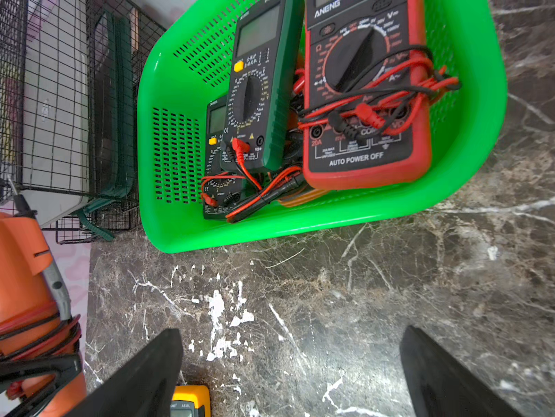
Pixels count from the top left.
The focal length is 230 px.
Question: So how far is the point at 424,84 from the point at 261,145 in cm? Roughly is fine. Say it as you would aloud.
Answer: fourteen centimetres

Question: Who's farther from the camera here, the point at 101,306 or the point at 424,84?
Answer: the point at 101,306

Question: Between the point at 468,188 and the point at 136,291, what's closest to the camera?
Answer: the point at 468,188

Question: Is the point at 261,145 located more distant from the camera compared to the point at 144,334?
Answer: no

